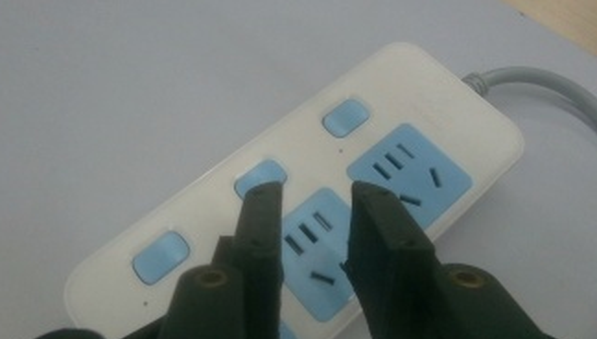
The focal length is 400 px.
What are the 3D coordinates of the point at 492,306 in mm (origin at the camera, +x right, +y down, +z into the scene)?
(30, 21, 63)

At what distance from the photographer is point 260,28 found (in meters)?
0.21

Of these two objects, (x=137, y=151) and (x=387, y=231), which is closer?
(x=387, y=231)

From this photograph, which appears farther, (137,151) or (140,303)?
(137,151)

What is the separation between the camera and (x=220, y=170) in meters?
0.14

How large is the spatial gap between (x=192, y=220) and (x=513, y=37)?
0.20m

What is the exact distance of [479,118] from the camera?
6.34 inches

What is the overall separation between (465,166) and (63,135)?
6.74 inches

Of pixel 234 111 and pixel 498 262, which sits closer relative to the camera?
pixel 498 262

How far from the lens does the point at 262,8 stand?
22.1 centimetres

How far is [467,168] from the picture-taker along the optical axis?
0.15 metres

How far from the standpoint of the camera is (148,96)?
0.19 meters

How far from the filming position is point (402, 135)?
0.15m

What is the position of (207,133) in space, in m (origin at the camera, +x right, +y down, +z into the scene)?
(-0.042, -0.016, 0.184)

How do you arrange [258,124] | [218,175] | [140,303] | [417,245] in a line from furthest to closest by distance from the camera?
[258,124]
[218,175]
[140,303]
[417,245]

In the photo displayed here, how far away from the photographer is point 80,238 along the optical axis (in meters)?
0.16

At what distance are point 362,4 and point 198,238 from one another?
16.5 cm

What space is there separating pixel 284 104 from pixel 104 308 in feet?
0.39

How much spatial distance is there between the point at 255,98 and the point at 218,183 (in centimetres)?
6.7

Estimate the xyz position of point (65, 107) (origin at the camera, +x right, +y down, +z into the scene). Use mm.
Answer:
(-110, -29, 184)

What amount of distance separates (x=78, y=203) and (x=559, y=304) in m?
0.20

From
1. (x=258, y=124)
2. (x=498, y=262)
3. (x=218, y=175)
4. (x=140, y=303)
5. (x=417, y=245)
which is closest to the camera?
(x=417, y=245)

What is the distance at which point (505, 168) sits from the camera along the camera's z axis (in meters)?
0.15
